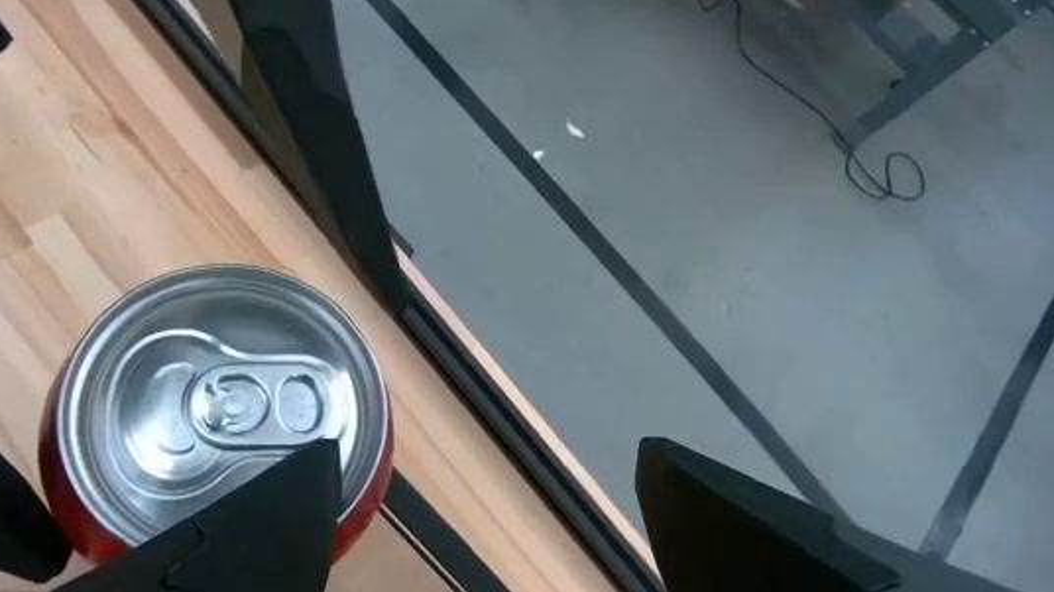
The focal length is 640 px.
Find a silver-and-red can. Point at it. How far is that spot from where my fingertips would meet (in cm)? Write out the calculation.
Where the fingertips would meet: at (497, 461), depth ≈ 10.9 cm
Silver-and-red can: at (219, 370), depth ≈ 11.8 cm
Forward = object depth - fingertip depth = 11.8 - 10.9 = 0.9 cm
Right of the fingertips ≈ -5.1 cm
Down from the fingertips ≈ -1.5 cm
Distance = sqrt(forward^2 + right^2 + down^2) = sqrt(0.9^2 + (-5.1)^2 + (-1.5)^2) = 5.4 cm
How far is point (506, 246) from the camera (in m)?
1.579
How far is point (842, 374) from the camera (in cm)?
177.5
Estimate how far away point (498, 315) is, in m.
1.491
